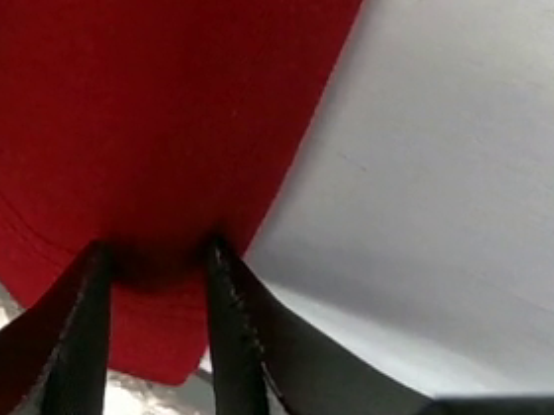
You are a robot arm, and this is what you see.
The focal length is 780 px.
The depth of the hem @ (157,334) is 16.1 cm.
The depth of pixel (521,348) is 14.0 cm.
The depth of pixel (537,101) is 10.9 cm.
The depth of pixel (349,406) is 7.9 cm.
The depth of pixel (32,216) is 15.1 cm.
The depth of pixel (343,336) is 15.2 cm.
